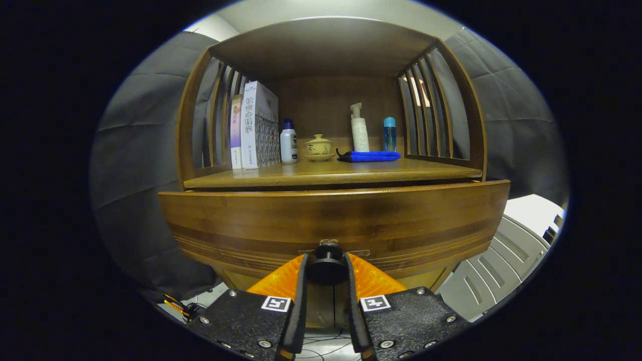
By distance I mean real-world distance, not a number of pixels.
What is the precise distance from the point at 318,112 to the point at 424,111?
332 mm

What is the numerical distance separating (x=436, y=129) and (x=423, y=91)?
0.14 metres

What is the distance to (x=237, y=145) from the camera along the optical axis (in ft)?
1.19

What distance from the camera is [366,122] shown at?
0.50 m

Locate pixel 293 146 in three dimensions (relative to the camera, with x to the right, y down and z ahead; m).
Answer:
(-0.079, -0.120, 0.403)

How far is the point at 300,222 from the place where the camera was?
0.15m

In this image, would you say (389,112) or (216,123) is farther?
(389,112)

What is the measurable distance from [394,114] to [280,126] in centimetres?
40.1

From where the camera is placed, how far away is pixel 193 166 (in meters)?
0.24

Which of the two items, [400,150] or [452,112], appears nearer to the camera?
[452,112]

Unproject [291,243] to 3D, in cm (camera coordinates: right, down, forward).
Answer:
(-3.3, 6.4, 15.1)

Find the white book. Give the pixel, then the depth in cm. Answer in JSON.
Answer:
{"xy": [249, 125], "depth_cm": 31.1}

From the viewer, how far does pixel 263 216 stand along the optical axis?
149mm

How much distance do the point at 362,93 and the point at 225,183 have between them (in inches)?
20.83

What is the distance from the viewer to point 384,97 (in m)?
0.47

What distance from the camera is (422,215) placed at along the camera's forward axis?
0.14m

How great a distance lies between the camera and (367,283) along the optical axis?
0.283ft

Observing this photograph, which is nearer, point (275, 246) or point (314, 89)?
point (275, 246)
